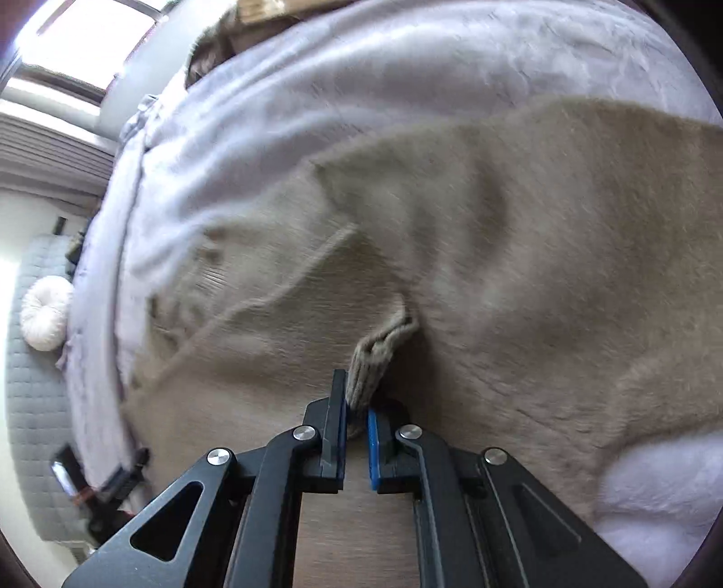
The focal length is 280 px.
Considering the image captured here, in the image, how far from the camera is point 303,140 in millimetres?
138

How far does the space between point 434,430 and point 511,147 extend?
0.121 m

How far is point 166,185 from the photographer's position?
0.277 metres

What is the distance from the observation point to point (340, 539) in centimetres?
10.0

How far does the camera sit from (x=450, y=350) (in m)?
0.104

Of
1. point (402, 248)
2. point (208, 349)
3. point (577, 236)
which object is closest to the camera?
point (577, 236)

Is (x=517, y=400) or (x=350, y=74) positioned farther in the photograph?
(x=350, y=74)

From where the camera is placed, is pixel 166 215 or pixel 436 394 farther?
pixel 166 215

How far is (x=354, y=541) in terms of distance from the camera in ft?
0.317

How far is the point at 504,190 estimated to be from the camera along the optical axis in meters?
0.093

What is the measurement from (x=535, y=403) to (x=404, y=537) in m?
0.078

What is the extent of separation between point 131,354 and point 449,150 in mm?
401

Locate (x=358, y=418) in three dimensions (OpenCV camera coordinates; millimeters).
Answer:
(1, 42, 101)

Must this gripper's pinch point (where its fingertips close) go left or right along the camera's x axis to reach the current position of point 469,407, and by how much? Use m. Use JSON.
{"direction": "right", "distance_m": 0.043}

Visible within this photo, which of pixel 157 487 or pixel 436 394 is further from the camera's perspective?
pixel 157 487

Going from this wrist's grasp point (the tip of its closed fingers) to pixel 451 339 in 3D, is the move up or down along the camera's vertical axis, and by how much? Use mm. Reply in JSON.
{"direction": "up", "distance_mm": 25}

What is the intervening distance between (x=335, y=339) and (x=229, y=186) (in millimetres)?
141

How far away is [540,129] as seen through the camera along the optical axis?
80 millimetres

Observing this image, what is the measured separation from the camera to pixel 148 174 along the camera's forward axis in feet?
1.252

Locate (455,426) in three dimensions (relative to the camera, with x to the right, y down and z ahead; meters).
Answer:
(0.039, 0.045, 0.096)

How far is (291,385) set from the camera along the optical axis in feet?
0.443

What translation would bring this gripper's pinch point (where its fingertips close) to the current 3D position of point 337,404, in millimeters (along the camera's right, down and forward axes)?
(-7, -5, -40)

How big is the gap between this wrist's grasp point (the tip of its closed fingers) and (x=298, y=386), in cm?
2.9

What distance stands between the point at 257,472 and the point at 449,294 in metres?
0.091

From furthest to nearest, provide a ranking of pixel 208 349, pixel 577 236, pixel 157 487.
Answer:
pixel 157 487, pixel 208 349, pixel 577 236

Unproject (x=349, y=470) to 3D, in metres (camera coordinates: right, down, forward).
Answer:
(-0.002, 0.071, 0.109)

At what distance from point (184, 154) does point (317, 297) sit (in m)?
0.274
